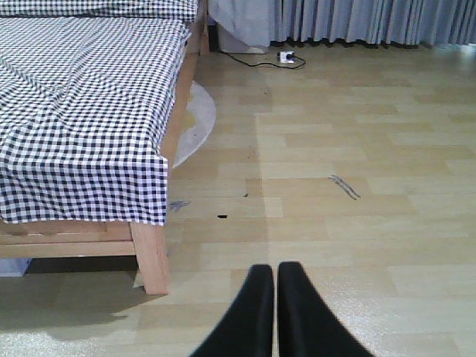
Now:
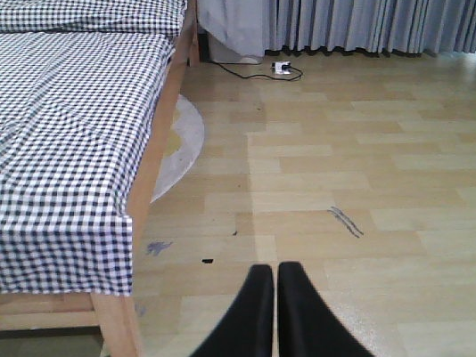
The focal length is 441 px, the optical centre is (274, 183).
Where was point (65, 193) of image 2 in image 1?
[112, 137]
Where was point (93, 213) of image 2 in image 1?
[135, 152]
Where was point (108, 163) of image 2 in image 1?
[144, 116]
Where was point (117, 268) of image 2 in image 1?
[154, 199]
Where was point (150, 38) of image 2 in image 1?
[169, 23]
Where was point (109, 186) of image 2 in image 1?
[147, 132]
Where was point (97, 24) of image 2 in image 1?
[122, 10]
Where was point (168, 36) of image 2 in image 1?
[184, 21]
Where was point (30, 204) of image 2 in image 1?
[84, 145]
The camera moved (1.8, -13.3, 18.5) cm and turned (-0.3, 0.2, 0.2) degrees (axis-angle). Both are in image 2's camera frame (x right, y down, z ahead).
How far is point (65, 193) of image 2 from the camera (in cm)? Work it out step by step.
Same point in image 1: (112, 137)
Lens distortion: small
With the camera's turn undone = (112, 137) rotated by (0.3, -0.2, -0.2) degrees = (110, 135)
Parallax in y = 135 - 193 = -58 px
Pixels from centre = 135 - 183 = -48 px
Depth = (focal length * move down - pixels from centre * move ahead) / parallax = (441 * (-13.3) - (-48) * 18.5) / (-58) = (-5865.3 - (-888)) / (-58) = -4977.3 / (-58) = 85.8 cm
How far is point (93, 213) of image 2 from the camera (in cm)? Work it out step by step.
Same point in image 1: (135, 152)
Lens distortion: small
With the camera's turn undone = (135, 152) rotated by (0.3, -0.2, -0.2) degrees = (133, 150)
Parallax in y = 150 - 213 = -63 px
Pixels from centre = 150 - 183 = -33 px
Depth = (focal length * move down - pixels from centre * move ahead) / parallax = (441 * (-13.3) - (-33) * 18.5) / (-63) = (-5865.3 - (-610.5)) / (-63) = -5254.8 / (-63) = 83.4 cm
